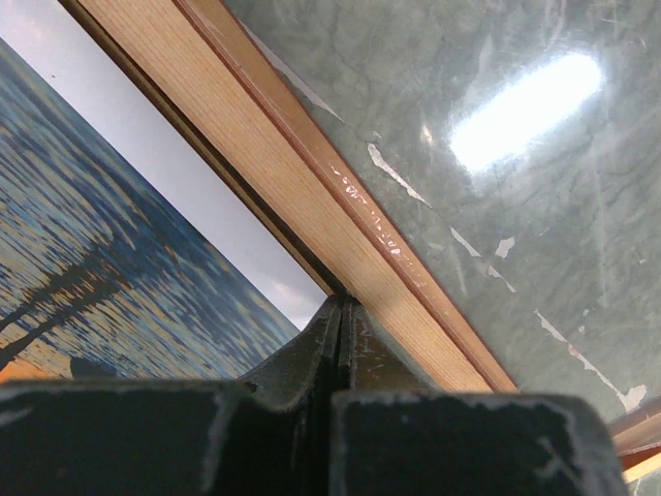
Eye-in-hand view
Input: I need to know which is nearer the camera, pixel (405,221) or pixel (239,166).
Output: pixel (239,166)
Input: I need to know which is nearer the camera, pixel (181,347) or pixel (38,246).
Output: pixel (38,246)
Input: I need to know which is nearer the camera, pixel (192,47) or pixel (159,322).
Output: pixel (192,47)
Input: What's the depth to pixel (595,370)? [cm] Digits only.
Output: 19.3
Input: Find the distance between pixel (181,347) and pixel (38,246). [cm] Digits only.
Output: 5.3
